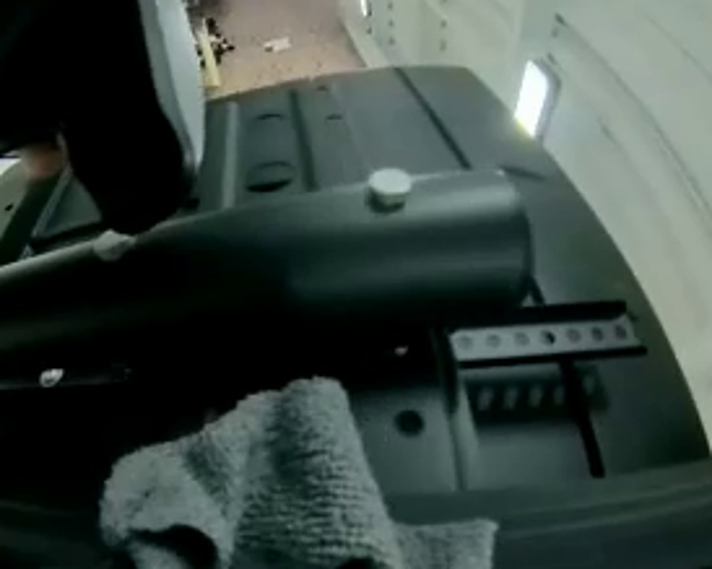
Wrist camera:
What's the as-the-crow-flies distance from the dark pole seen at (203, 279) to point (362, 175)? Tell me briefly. The 3D distance between the dark pole seen at (203, 279) and point (362, 175) comes to 5 in.
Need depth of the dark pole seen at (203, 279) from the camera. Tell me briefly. The estimated depth of the dark pole seen at (203, 279) from the camera is 5 in.
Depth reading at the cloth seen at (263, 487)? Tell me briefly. Seen from the camera, the cloth seen at (263, 487) lies at a depth of 4 in.
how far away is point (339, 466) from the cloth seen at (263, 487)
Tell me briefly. The distance of the cloth seen at (263, 487) from point (339, 466) is about 1 in.
